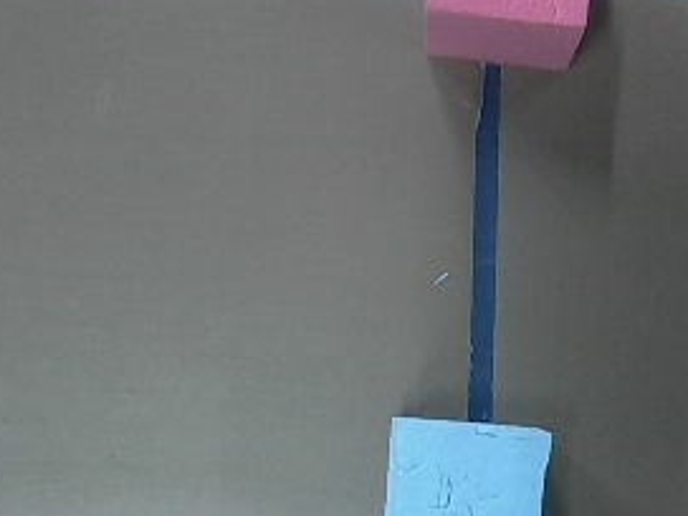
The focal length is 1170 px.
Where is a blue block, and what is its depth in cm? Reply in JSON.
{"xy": [466, 479], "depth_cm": 42.8}
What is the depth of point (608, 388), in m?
0.485
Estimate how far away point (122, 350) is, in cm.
48.4
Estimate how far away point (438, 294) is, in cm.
48.4
